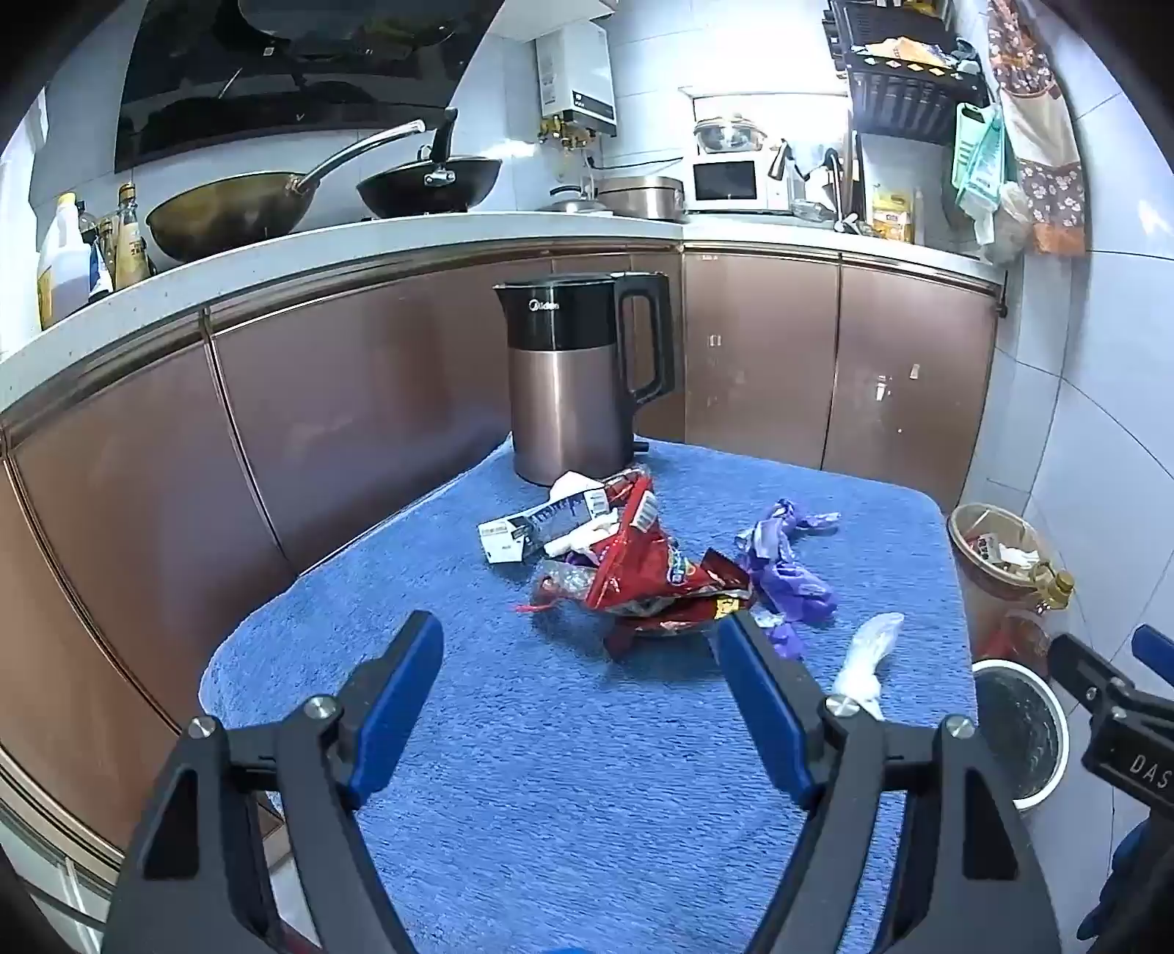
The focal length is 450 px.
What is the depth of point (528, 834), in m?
0.19
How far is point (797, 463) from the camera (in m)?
1.22
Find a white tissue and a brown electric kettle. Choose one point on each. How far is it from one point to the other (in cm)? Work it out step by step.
White tissue: at (874, 641), depth ≈ 24.7 cm
Brown electric kettle: at (572, 405), depth ≈ 49.5 cm
Difference across the image ≈ 28.7 cm
Depth difference = 49.5 - 24.7 = 24.8 cm
Straight-line distance = √(difference across the image² + depth difference²) = √(28.7² + 24.8²) = 37.9 cm
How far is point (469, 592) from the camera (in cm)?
37.8
